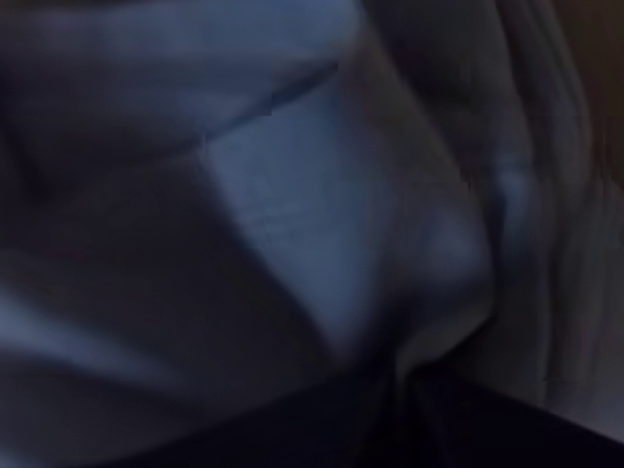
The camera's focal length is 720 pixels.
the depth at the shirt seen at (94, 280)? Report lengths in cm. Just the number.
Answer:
12.8
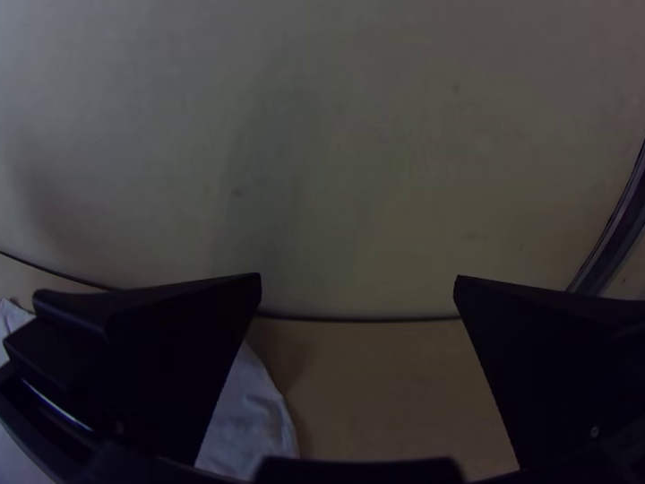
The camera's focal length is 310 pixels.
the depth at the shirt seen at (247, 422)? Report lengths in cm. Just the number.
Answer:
29.7
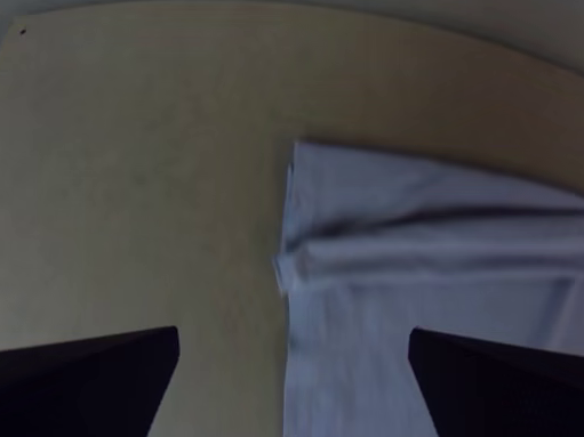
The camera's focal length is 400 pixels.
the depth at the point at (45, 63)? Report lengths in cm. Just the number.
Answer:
29.6
